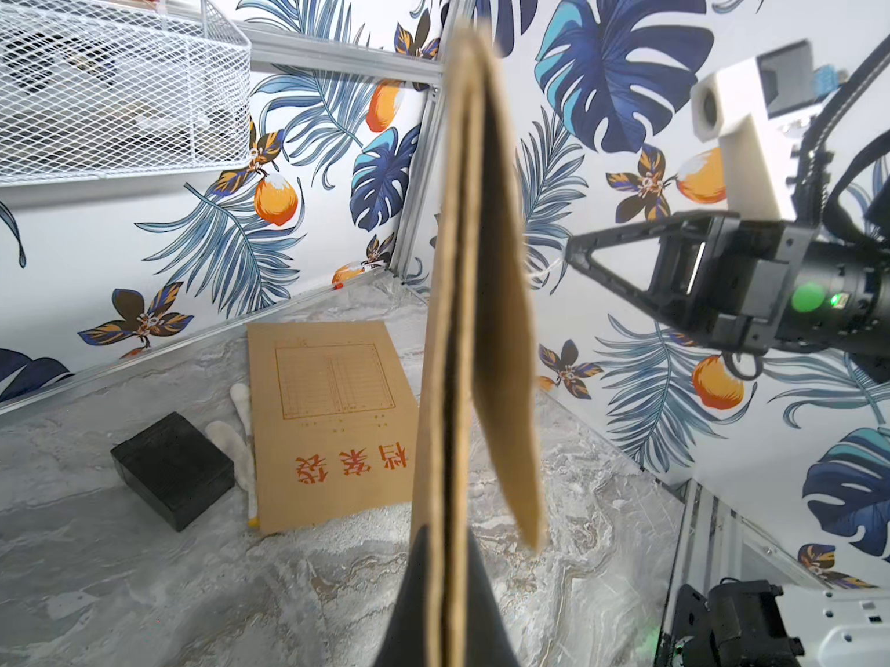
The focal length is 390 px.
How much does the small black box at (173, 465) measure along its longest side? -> ~10.9 centimetres
